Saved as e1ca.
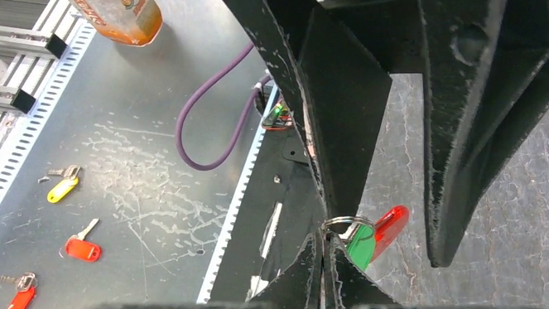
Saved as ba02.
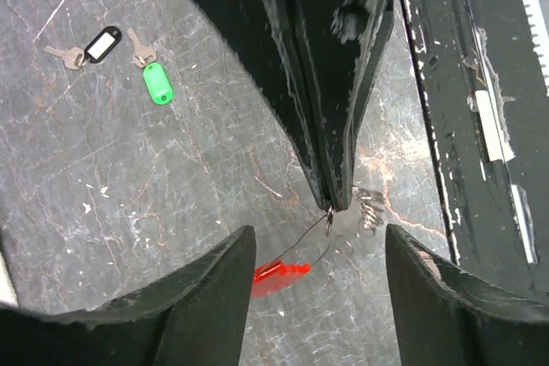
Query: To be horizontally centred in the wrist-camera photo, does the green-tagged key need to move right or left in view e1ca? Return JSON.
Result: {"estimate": "left"}
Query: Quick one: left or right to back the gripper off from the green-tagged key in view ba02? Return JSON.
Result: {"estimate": "right"}
